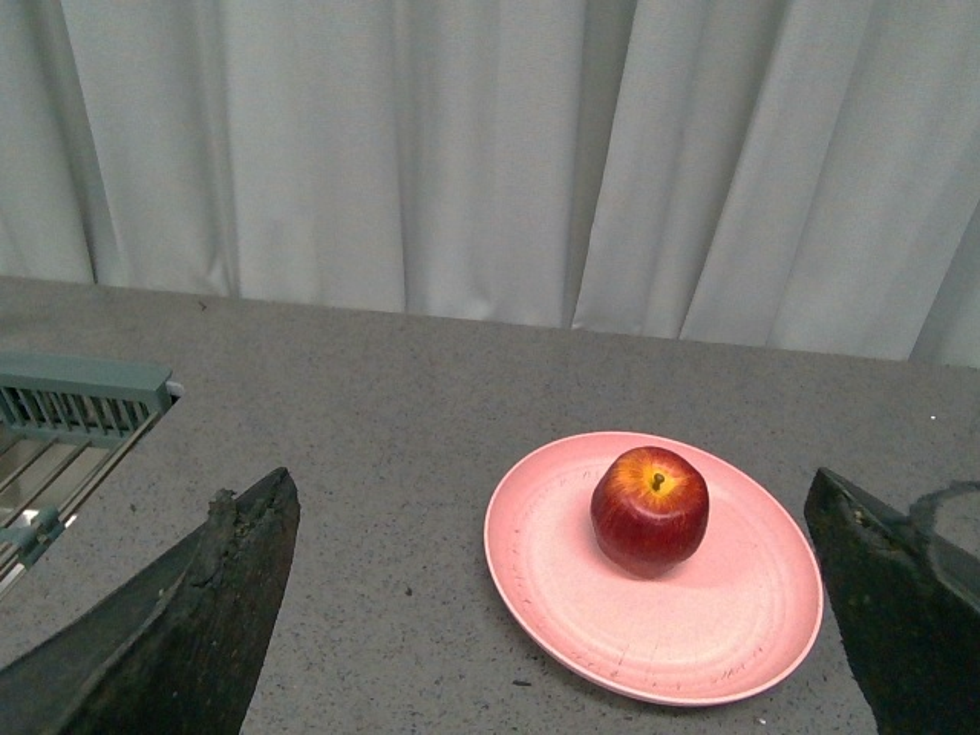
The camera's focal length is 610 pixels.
Can you tell me the distance from the gripper's fingers to the apple? Answer: ~31.1cm
Would you say the plate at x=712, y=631 is left or right of the gripper? Answer: right
Would the hand remain short of the plate following a 43cm forward move along its axis? Return a boolean. Answer: false
